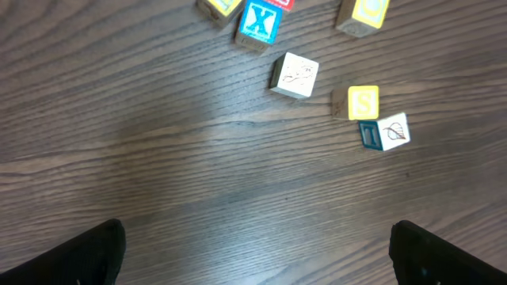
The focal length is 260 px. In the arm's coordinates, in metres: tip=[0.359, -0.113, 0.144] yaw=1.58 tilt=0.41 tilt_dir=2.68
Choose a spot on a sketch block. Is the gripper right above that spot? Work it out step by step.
Sketch block: at (361, 15)
Going straight down, the gripper lands at: (222, 163)
Gap right in the image: about 0.118 m
Gap up in the image: about 0.132 m
Image right, in the arm's axes = (cos(yaw), sin(yaw)) = (cos(1.58), sin(1.58)) = (-0.009, 1.000)
Image up, in the arm's axes = (-sin(yaw), cos(yaw)) = (-1.000, -0.009)
Move = gap right * image right + gap up * image up = 0.118 * (-0.009, 1.000) + 0.132 * (-1.000, -0.009) = (-0.133, 0.117) m
New position = tip + move = (0.359, -0.113) + (-0.133, 0.117) = (0.226, 0.004) m
Length of the move = sqrt((-0.133)^2 + 0.117^2) = 0.177 m
Lined up (within 0.02 m)? 0.177 >= 0.02, so no
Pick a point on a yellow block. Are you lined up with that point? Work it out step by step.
Yellow block: at (363, 94)
Going straight down, the gripper lands at: (222, 163)
Gap right in the image: about 0.124 m
Gap up in the image: about 0.065 m
Image right, in the arm's axes = (cos(yaw), sin(yaw)) = (cos(1.58), sin(1.58)) = (-0.009, 1.000)
Image up, in the arm's axes = (-sin(yaw), cos(yaw)) = (-1.000, -0.009)
Move = gap right * image right + gap up * image up = 0.124 * (-0.009, 1.000) + 0.065 * (-1.000, -0.009) = (-0.066, 0.123) m
New position = tip + move = (0.359, -0.113) + (-0.066, 0.123) = (0.293, 0.010) m
Length of the move = sqrt((-0.066)^2 + 0.123^2) = 0.140 m
Lined up (within 0.02 m)? 0.140 >= 0.02, so no
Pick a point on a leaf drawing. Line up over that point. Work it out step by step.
Leaf drawing: at (394, 130)
Going straight down, the gripper lands at: (222, 163)
Gap right in the image: about 0.158 m
Gap up in the image: about 0.033 m
Image right, in the arm's axes = (cos(yaw), sin(yaw)) = (cos(1.58), sin(1.58)) = (-0.009, 1.000)
Image up, in the arm's axes = (-sin(yaw), cos(yaw)) = (-1.000, -0.009)
Move = gap right * image right + gap up * image up = 0.158 * (-0.009, 1.000) + 0.033 * (-1.000, -0.009) = (-0.034, 0.158) m
New position = tip + move = (0.359, -0.113) + (-0.034, 0.158) = (0.325, 0.045) m
Length of the move = sqrt((-0.034)^2 + 0.158^2) = 0.162 m
Lined up to begin with (within 0.02 m)? 0.162 >= 0.02, so no
